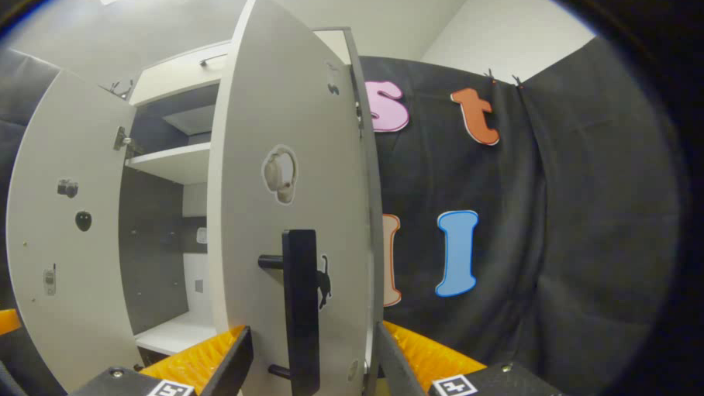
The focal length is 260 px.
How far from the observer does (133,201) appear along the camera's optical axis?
445mm

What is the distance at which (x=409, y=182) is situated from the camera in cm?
82.5

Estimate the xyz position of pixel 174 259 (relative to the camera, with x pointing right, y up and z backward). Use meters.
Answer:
(-0.554, -0.212, -0.614)

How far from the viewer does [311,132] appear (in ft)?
0.887

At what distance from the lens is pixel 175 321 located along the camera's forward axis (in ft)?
1.693

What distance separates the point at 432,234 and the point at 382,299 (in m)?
0.490

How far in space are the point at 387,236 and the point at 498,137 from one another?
2.132 feet

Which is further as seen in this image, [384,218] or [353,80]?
[384,218]

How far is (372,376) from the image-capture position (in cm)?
34.3

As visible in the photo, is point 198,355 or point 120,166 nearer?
point 198,355

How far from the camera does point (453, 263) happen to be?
0.797 m

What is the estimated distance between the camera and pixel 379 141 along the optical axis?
2.754 feet

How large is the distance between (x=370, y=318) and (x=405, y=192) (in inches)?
21.09

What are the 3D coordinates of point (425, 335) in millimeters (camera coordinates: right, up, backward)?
(296, -558, -760)

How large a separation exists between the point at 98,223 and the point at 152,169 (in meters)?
0.238

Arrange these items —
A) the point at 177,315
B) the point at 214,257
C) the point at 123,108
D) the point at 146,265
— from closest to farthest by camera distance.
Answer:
1. the point at 214,257
2. the point at 123,108
3. the point at 146,265
4. the point at 177,315

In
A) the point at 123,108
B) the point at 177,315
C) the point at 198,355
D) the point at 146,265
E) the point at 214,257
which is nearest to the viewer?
the point at 198,355

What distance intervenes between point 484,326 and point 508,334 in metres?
0.156

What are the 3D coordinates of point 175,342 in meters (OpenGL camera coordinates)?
(-0.410, -0.387, -0.384)

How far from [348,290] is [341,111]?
0.302 meters

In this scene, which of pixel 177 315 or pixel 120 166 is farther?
pixel 177 315

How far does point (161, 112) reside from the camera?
0.484 meters

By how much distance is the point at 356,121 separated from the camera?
0.427 metres
